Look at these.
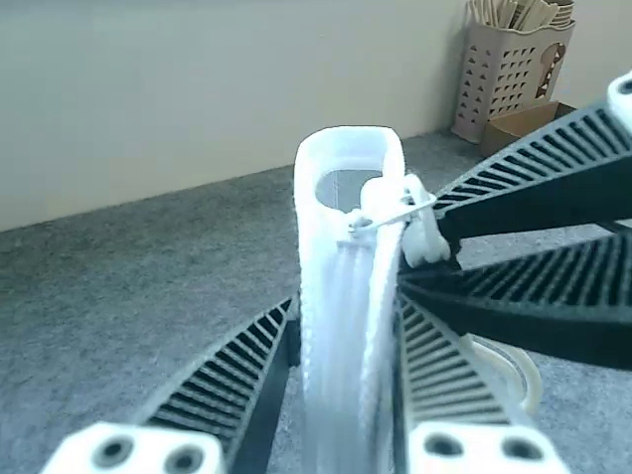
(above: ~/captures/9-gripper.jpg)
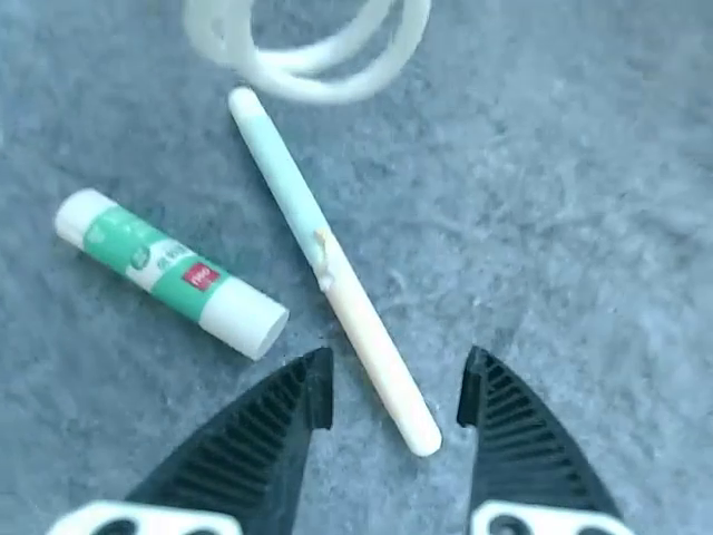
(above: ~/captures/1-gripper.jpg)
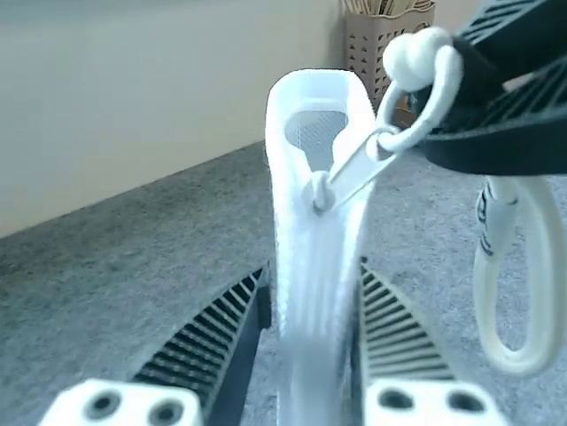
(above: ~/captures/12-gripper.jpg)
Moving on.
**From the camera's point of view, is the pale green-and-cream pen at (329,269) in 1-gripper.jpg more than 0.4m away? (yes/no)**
No.

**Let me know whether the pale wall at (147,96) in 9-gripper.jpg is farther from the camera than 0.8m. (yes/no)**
No.

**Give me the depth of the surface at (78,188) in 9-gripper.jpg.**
~0.514m.

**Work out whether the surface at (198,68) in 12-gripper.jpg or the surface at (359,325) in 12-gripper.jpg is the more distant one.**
The surface at (198,68) in 12-gripper.jpg.

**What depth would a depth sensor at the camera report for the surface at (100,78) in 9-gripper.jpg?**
~0.472m.

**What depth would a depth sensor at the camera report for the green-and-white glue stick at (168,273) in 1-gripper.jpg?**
~0.160m.

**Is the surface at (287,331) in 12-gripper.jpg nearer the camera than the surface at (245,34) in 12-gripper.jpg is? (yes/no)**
Yes.

